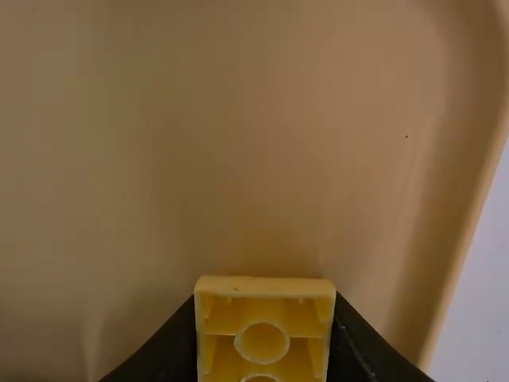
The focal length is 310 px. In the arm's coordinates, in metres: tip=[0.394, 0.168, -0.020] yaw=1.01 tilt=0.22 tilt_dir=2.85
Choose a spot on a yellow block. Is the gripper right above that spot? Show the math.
Yellow block: at (266, 311)
Where the gripper would land: (262, 306)
Offset right in the picture: about 0.003 m
Offset up in the picture: about 0.009 m
Picture right, in the arm's axes = (cos(yaw), sin(yaw)) = (cos(1.01), sin(1.01)) = (0.532, 0.847)
Picture up, in the arm's axes = (-sin(yaw), cos(yaw)) = (-0.847, 0.532)
Move = offset right * picture right + offset up * picture up = 0.003 * (0.532, 0.847) + 0.009 * (-0.847, 0.532) = (-0.006, 0.007) m
New position = tip + move = (0.394, 0.168) + (-0.006, 0.007) = (0.388, 0.175) m
Distance to move = sqrt((-0.006)^2 + 0.007^2) = 0.009 m
Lined up (within 0.02 m)? 0.009 < 0.02, so yes
